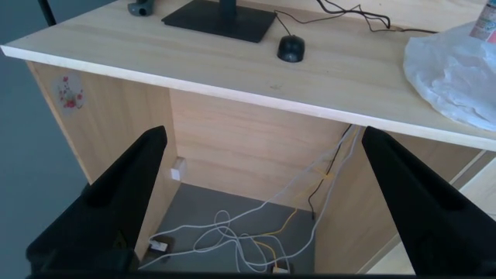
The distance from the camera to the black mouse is 0.464 m.
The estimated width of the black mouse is 0.047 m.
